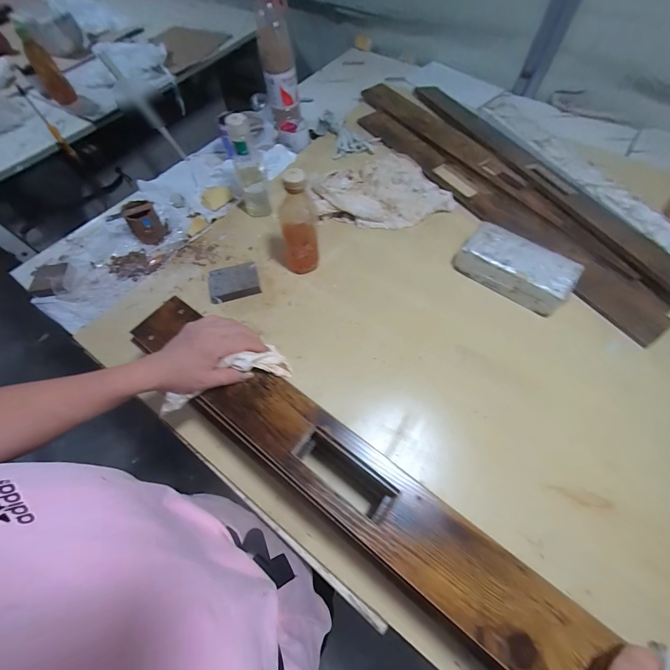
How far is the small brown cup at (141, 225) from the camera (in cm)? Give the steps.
Edges: (132, 201), (157, 244)
Actual size ≈ 11.4 cm
Size in pixels = √((157 - 132)² + (244 - 201)²) = 50 px
Focal length ≈ 300 px
Depth = focal length × actual size / size in pixels = 300 × 11.4 / 50 = 68.4 cm
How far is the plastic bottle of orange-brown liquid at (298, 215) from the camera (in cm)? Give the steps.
Edges: (288, 169), (307, 273)
Actual size ≈ 20.0 cm
Size in pixels = √((307 - 288)² + (273 - 169)²) = 106 px
Depth = focal length × actual size / size in pixels = 300 × 20.0 / 106 = 56.6 cm
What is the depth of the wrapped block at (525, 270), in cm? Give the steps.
Edges: (463, 242), (570, 295)
Actual size ≈ 23.3 cm
Size in pixels = √((570 - 463)² + (295 - 242)²) = 119 px
Depth = focal length × actual size / size in pixels = 300 × 23.3 / 119 = 58.7 cm
